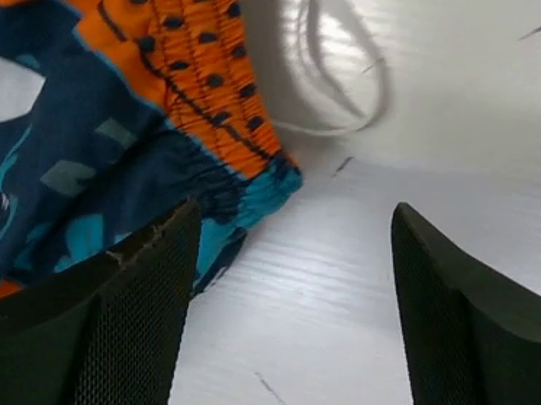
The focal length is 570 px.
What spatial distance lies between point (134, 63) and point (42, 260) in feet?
0.25

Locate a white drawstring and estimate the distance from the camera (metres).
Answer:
(374, 89), 0.194 metres

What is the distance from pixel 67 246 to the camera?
0.20 m

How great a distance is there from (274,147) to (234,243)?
4.1cm

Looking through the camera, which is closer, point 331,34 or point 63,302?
point 63,302

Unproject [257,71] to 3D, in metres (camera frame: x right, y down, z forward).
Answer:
(-0.005, -0.048, 0.206)

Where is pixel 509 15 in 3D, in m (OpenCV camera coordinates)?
(0.077, -0.060, 0.173)

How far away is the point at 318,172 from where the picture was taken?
0.685ft

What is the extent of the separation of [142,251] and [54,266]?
10.7 cm

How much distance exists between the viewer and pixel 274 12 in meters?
0.20

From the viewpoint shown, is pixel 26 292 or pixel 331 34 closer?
pixel 26 292

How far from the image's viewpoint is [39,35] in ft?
0.62

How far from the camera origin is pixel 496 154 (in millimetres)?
185

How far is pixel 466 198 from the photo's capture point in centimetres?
19.2

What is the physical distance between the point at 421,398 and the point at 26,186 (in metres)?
0.13

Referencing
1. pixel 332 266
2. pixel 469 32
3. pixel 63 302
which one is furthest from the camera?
pixel 332 266

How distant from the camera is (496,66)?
0.18 metres

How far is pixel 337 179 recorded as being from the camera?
0.21 meters
